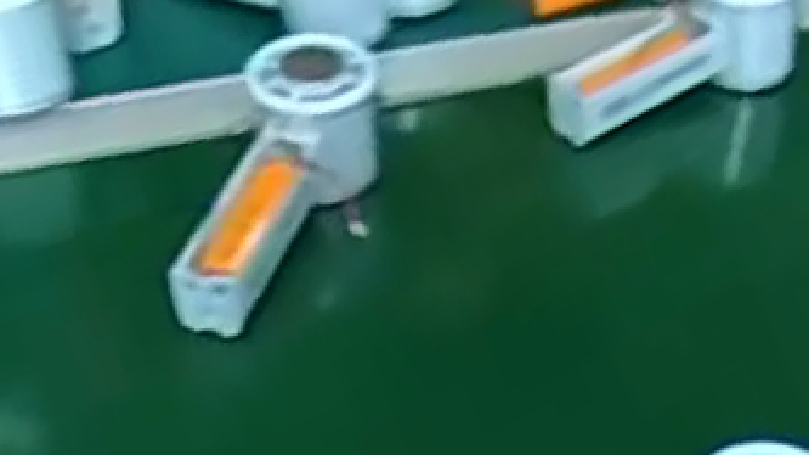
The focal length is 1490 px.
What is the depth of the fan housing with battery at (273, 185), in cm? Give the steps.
Edges: (343, 36), (229, 339)
Physical size ~ 13.9 cm
Apparent size = sqrt((343 - 229)**2 + (339 - 36)**2) = 324 px
Distance from the camera = focal length * physical size / apparent size = 1490 * 13.9 / 324 = 63.9 cm
